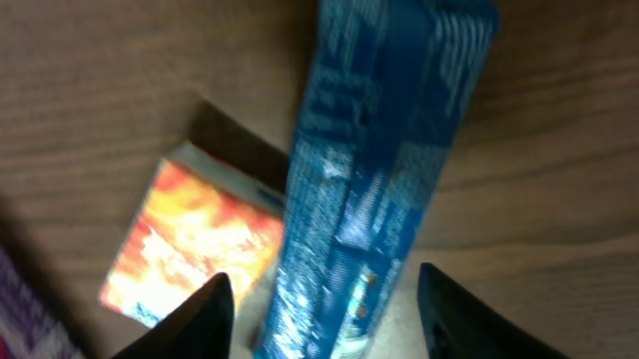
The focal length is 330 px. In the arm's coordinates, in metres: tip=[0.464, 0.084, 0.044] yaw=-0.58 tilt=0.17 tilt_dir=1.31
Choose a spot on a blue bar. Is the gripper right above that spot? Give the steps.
Blue bar: pixel (390, 150)
Going straight down, the gripper lands at: (323, 225)
Error right in the picture ≈ 0.021 m
Error up in the picture ≈ 0.043 m
Picture right, in the arm's axes = (cos(yaw), sin(yaw)) = (cos(-0.58), sin(-0.58)) = (0.836, -0.548)
Picture up, in the arm's axes = (-sin(yaw), cos(yaw)) = (0.548, 0.836)
Move = error right × picture right + error up × picture up = 0.021 × (0.836, -0.548) + 0.043 × (0.548, 0.836) = (0.041, 0.024) m
Goal = tip + move = (0.464, 0.084) + (0.041, 0.024) = (0.505, 0.108) m
Distance to move = √(0.041² + 0.024²) = 0.048 m
Lined up (within 0.02 m)? 0.048 ≥ 0.02, so no
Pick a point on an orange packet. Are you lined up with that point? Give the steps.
Orange packet: pixel (195, 249)
Going straight down, the gripper lands at: (323, 225)
Error right in the picture ≈ -0.049 m
Error up in the picture ≈ -0.001 m
Picture right, in the arm's axes = (cos(yaw), sin(yaw)) = (cos(-0.58), sin(-0.58)) = (0.836, -0.548)
Picture up, in the arm's axes = (-sin(yaw), cos(yaw)) = (0.548, 0.836)
Move = error right × picture right + error up × picture up = -0.049 × (0.836, -0.548) + (-0.001) × (0.548, 0.836) = (-0.042, 0.026) m
Goal = tip + move = (0.464, 0.084) + (-0.042, 0.026) = (0.422, 0.110) m
Distance to move = √((-0.042)² + 0.026²) = 0.049 m
Lined up (within 0.02 m)? 0.049 ≥ 0.02, so no
